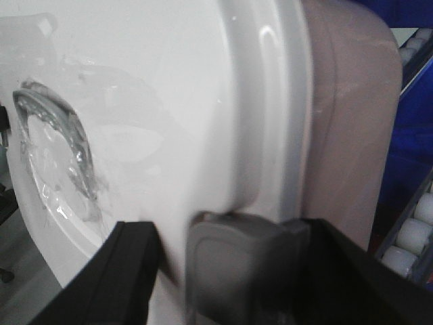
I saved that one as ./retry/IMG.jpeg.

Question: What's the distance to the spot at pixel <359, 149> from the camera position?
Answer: about 11.4cm

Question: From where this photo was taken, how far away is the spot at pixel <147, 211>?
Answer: about 11.7cm

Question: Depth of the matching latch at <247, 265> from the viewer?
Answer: about 7.7cm

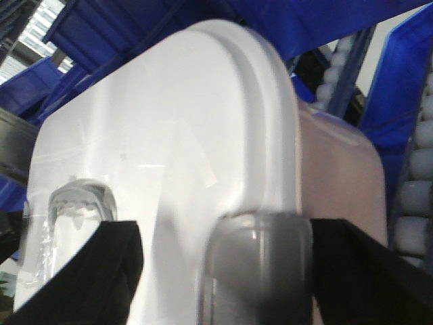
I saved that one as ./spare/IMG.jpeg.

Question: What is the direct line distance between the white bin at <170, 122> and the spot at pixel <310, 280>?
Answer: about 9.1cm

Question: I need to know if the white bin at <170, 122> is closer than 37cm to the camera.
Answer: yes

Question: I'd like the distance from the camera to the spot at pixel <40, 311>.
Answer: about 6.9cm

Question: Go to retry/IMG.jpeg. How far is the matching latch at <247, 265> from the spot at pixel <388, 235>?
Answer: about 28.7cm

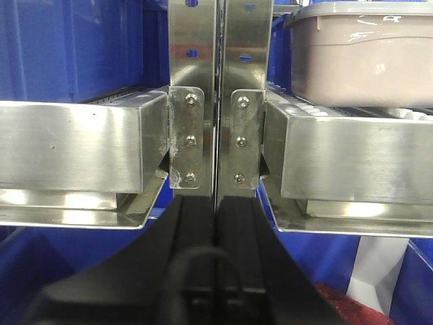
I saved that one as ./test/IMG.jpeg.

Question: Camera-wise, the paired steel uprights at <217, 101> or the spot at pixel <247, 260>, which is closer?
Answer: the spot at pixel <247, 260>

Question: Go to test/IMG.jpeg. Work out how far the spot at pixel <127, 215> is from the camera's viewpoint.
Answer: about 28.0cm

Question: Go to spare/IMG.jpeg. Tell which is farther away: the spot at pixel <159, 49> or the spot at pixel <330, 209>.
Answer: the spot at pixel <159, 49>

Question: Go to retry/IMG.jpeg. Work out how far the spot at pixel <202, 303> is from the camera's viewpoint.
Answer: about 9.2cm

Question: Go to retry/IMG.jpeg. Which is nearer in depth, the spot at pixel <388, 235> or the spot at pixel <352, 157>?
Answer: the spot at pixel <352, 157>

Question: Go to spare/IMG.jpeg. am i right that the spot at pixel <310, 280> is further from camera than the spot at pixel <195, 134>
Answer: no

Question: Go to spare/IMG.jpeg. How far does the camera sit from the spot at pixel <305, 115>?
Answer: about 13.3cm

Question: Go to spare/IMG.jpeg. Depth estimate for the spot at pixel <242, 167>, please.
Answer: about 11.8cm

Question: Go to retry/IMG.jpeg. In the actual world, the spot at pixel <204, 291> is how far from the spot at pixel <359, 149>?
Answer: about 6.9cm

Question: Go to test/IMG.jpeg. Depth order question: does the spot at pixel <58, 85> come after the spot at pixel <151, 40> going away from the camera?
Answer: no

